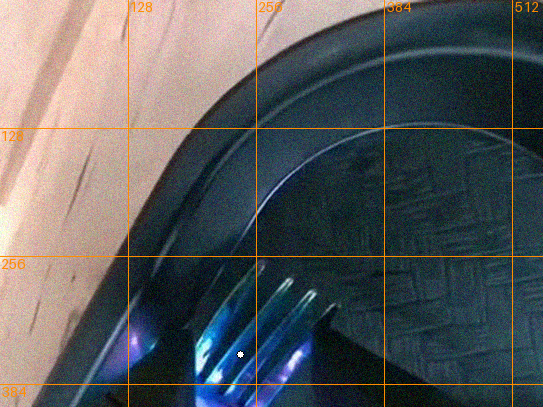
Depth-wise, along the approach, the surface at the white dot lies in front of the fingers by 20mm.
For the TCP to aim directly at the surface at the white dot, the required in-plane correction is 3mm to the left and 14mm down.
